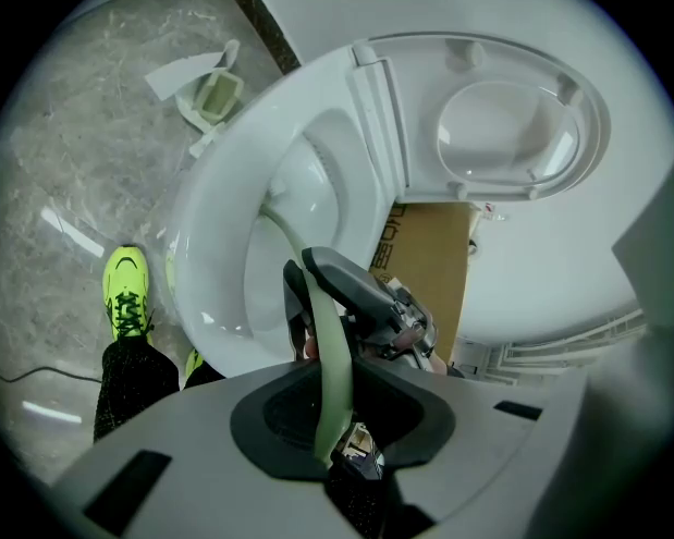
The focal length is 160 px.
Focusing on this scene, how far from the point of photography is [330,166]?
35.4 cm

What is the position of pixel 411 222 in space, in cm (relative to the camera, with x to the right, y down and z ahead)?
(22.2, -14.2, 46.2)

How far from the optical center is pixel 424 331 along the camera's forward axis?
16.1cm

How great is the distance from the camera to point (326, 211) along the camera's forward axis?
44.1cm

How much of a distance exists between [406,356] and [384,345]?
2.9 cm

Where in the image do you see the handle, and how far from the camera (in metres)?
(331, 354), 0.093 metres

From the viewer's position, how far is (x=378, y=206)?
0.384 metres

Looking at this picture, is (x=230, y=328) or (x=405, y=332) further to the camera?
(x=405, y=332)

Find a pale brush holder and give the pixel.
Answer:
(216, 93)

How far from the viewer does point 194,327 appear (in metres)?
0.101

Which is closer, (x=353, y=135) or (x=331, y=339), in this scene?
(x=331, y=339)

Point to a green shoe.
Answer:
(126, 301)

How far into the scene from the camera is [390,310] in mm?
142

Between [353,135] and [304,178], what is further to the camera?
[304,178]

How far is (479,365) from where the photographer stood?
9.314ft

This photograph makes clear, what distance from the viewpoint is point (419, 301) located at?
368 millimetres

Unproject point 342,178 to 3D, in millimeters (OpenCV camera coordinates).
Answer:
(13, -220, 368)

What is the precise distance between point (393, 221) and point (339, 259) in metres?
0.420

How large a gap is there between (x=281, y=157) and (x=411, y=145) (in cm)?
32.0

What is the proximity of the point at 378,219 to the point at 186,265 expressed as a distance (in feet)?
1.264
